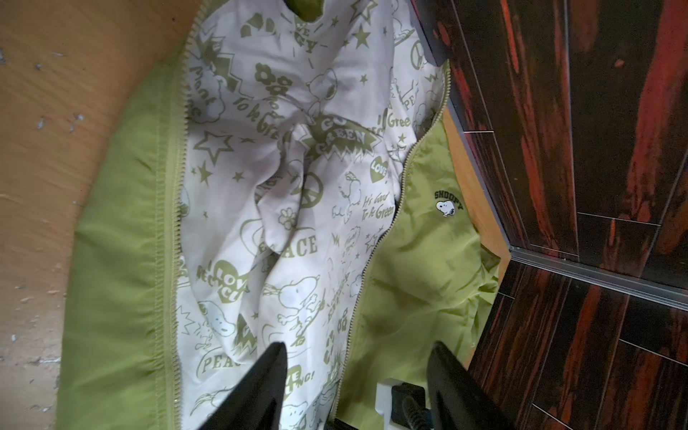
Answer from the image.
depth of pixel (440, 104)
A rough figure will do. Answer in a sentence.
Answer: The depth of pixel (440, 104) is 0.33 metres.
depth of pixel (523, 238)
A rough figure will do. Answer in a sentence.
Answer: The depth of pixel (523, 238) is 0.72 metres.
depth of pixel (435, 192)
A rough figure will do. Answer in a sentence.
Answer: The depth of pixel (435, 192) is 0.38 metres.
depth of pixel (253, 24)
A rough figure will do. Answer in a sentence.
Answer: The depth of pixel (253, 24) is 0.17 metres.
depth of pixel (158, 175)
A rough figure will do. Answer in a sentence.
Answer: The depth of pixel (158, 175) is 0.16 metres.
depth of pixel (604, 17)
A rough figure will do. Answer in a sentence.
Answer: The depth of pixel (604, 17) is 0.24 metres.
